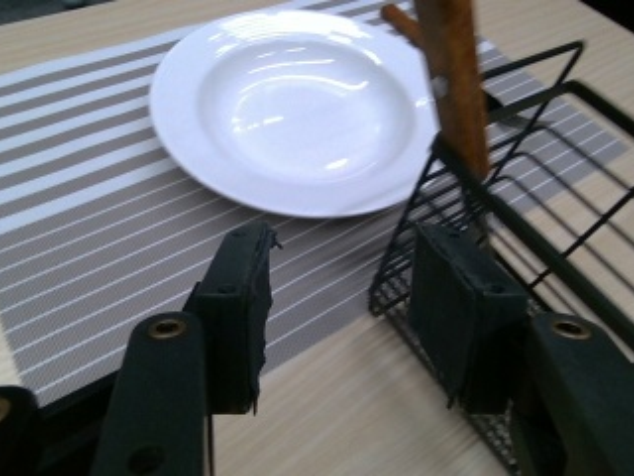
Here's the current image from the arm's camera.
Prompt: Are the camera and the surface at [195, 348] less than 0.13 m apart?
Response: yes

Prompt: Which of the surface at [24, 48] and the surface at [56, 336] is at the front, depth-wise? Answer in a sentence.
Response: The surface at [56, 336] sits closer.

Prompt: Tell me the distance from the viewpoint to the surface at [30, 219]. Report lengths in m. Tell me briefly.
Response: Estimated at 0.254 m.

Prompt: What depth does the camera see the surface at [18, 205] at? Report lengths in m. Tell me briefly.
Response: Around 0.258 m.

